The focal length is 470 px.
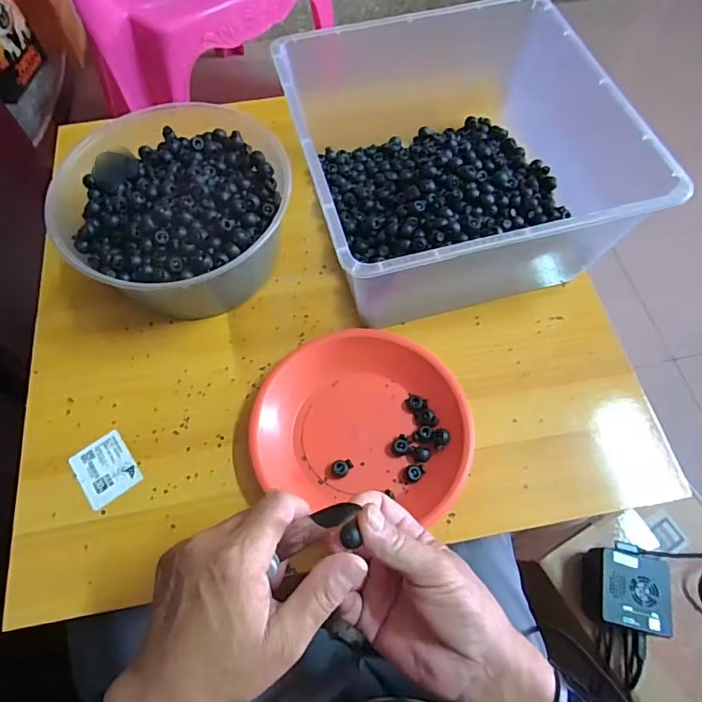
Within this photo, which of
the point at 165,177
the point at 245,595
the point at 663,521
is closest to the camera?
the point at 245,595

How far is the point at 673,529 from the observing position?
22.78 inches

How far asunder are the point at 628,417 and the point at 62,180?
580 mm

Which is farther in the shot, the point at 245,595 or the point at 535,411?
the point at 535,411

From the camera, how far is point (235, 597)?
0.255 meters

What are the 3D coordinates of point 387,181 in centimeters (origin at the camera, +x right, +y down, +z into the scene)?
(4.1, -19.0, 53.5)

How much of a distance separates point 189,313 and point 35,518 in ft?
0.767

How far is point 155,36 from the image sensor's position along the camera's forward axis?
0.859 metres

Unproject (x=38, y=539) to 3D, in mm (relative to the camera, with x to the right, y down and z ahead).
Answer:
(-272, 164, 408)

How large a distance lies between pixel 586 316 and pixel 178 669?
1.540ft

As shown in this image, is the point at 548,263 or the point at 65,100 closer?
the point at 548,263

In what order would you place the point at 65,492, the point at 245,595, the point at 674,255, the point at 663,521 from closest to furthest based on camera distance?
the point at 245,595 → the point at 65,492 → the point at 663,521 → the point at 674,255

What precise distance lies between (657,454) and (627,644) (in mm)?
248

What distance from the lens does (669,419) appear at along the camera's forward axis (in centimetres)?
99.5

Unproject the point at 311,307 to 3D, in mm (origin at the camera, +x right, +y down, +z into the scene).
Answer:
(-42, -47, 509)

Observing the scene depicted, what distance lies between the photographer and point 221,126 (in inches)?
19.92

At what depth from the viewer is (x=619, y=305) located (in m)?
1.078

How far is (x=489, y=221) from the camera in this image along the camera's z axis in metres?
0.493

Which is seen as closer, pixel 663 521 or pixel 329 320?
pixel 329 320

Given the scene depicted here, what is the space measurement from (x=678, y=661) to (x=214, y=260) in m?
0.651

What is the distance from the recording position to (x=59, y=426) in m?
0.452

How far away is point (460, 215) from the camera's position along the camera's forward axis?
19.38 inches
